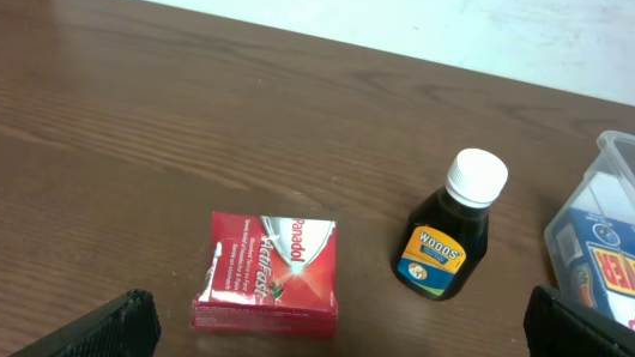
**Which half of the picture (left or right) would you mask so that the white cap at pixel (477, 176) stays visible?
(A) left
(B) right**
A

**If a lidar swept both from the same distance, which of the white cap at pixel (477, 176) or the red box at pixel (270, 283) would it hit with fewer beams?
(A) the red box
(B) the white cap**
B

**Starting a slow upward pan at the bottom of the picture, which would a viewer see before the other: the white cap at pixel (477, 176) or the small dark brown bottle at pixel (440, 254)?
(A) the white cap
(B) the small dark brown bottle**
B

